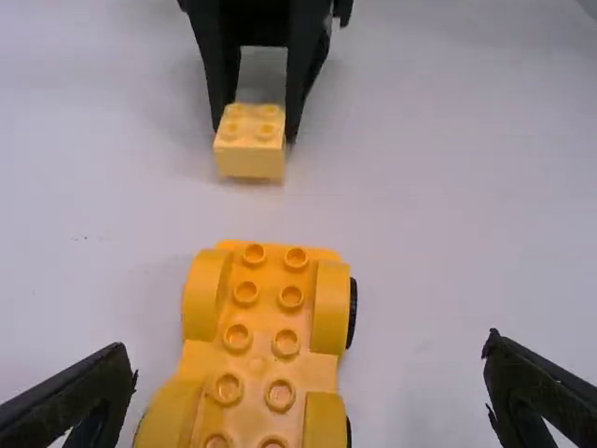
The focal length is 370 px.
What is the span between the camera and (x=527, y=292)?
160 mm

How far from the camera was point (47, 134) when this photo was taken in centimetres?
20.4

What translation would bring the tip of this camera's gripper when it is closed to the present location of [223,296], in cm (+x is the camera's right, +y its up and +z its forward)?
(-2.9, 1.1, 3.0)

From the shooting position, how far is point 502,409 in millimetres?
87

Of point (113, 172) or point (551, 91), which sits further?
point (551, 91)

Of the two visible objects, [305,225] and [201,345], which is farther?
[305,225]

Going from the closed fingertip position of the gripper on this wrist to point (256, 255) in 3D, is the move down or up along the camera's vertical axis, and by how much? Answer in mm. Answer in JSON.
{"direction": "up", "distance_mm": 24}

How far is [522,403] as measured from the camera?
81mm

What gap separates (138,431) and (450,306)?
12.3cm

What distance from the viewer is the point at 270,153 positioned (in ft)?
0.560

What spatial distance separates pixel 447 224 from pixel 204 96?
167mm

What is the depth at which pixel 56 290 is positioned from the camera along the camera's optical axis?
5.87 inches

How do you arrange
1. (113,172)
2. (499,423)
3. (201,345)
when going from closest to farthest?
(499,423) < (201,345) < (113,172)

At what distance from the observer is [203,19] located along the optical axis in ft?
0.567

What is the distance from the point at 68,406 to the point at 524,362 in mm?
94

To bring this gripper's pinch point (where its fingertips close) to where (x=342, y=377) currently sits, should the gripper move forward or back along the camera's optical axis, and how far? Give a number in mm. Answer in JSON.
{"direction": "forward", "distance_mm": 40}

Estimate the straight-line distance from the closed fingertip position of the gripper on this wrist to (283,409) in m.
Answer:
0.022

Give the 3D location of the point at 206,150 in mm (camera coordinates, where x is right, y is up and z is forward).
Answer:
(-56, 43, 203)

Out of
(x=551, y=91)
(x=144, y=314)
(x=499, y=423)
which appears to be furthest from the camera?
(x=551, y=91)

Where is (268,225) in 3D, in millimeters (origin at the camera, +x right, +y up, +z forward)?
(-18, 1, 174)

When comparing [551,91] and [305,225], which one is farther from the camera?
[551,91]

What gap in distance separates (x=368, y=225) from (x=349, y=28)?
0.204 m

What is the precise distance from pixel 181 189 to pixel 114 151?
5.0cm

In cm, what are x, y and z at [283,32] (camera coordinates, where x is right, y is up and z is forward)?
(-1.4, 11.7, 21.7)

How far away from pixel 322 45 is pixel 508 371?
0.632 feet

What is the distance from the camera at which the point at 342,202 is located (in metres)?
0.186

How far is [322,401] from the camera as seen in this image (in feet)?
0.335
